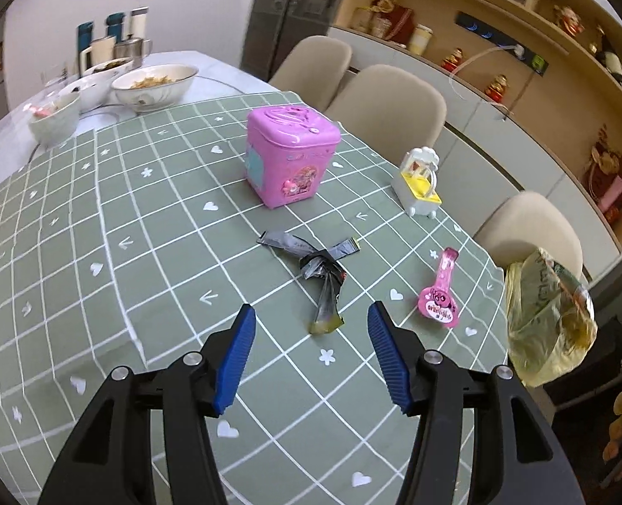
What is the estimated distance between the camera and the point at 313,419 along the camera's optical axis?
16.2cm

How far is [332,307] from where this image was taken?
0.204 meters

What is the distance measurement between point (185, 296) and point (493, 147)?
1042mm

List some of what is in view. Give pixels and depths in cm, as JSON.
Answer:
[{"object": "crumpled dark grey wrapper", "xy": [319, 268], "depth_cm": 22.7}, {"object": "green checked tablecloth", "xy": [154, 248], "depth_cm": 20.7}, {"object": "pink tin box", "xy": [290, 155], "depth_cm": 21.7}, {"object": "white-yellow toy", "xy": [420, 186], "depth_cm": 34.3}, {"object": "pink wrapper", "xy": [440, 292], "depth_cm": 24.7}]

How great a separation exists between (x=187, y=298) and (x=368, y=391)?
166 mm

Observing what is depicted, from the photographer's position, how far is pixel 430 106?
0.698m

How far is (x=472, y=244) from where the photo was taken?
13.72 inches

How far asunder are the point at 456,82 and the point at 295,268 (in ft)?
3.239

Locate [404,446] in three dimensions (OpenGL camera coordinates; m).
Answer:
(0.078, -0.162, -0.158)

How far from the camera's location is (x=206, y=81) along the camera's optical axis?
486mm

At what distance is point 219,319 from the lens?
0.624ft

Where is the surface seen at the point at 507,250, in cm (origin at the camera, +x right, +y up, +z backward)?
(36.8, 0.2, -37.8)

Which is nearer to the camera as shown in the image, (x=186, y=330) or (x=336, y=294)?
(x=186, y=330)

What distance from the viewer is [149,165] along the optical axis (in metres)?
0.268

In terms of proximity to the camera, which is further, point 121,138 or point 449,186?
point 449,186

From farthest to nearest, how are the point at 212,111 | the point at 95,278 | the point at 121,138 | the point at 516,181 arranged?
1. the point at 516,181
2. the point at 212,111
3. the point at 121,138
4. the point at 95,278

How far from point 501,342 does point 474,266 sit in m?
0.119

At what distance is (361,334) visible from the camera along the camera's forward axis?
215 millimetres
